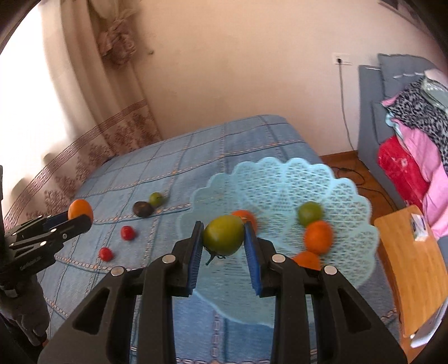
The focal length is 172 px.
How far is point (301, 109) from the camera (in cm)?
111.9
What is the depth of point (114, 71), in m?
0.806
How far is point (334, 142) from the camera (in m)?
1.248
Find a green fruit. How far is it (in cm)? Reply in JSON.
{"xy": [223, 234], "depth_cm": 10.6}
